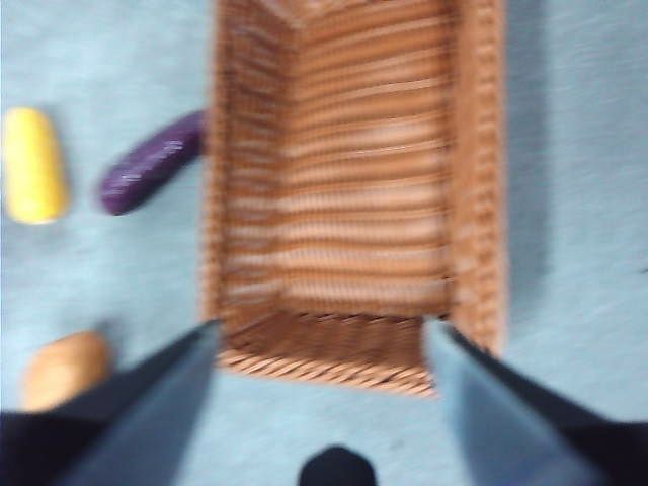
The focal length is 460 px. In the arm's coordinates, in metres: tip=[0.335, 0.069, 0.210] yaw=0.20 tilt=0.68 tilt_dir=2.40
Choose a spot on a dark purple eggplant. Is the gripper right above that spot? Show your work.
Dark purple eggplant: pixel (158, 157)
Going straight down, the gripper lands at: (459, 332)
Error right in the image ≈ -0.228 m
Error up in the image ≈ 0.137 m
Image right, in the arm's axes = (cos(yaw), sin(yaw)) = (cos(0.20), sin(0.20)) = (0.980, 0.199)
Image up, in the arm's axes = (-sin(yaw), cos(yaw)) = (-0.199, 0.980)
Move = error right × image right + error up × image up = -0.228 × (0.980, 0.199) + 0.137 × (-0.199, 0.980) = (-0.251, 0.089) m
Goal = tip + move = (0.335, 0.069) + (-0.251, 0.089) = (0.084, 0.158) m
Length of the move = √((-0.251)² + 0.089²) = 0.266 m
Lined up (within 0.02 m)? 0.266 ≥ 0.02, so no
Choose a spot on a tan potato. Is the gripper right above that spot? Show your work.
Tan potato: pixel (71, 365)
Going straight down, the gripper lands at: (459, 332)
Error right in the image ≈ -0.305 m
Error up in the image ≈ -0.031 m
Image right, in the arm's axes = (cos(yaw), sin(yaw)) = (cos(0.20), sin(0.20)) = (0.980, 0.199)
Image up, in the arm's axes = (-sin(yaw), cos(yaw)) = (-0.199, 0.980)
Move = error right × image right + error up × image up = -0.305 × (0.980, 0.199) + (-0.031) × (-0.199, 0.980) = (-0.293, -0.091) m
Goal = tip + move = (0.335, 0.069) + (-0.293, -0.091) = (0.042, -0.022) m
Length of the move = √((-0.293)² + (-0.091)²) = 0.307 m
Lined up (within 0.02 m)? 0.307 ≥ 0.02, so no
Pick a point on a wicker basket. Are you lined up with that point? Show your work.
Wicker basket: pixel (354, 199)
Going straight down, the gripper lands at: (459, 332)
Error right in the image ≈ -0.067 m
Error up in the image ≈ 0.092 m
Image right, in the arm's axes = (cos(yaw), sin(yaw)) = (cos(0.20), sin(0.20)) = (0.980, 0.199)
Image up, in the arm's axes = (-sin(yaw), cos(yaw)) = (-0.199, 0.980)
Move = error right × image right + error up × image up = -0.067 × (0.980, 0.199) + 0.092 × (-0.199, 0.980) = (-0.084, 0.077) m
Goal = tip + move = (0.335, 0.069) + (-0.084, 0.077) = (0.251, 0.146) m
Length of the move = √((-0.084)² + 0.077²) = 0.114 m
Lined up (within 0.02 m)? 0.114 ≥ 0.02, so no
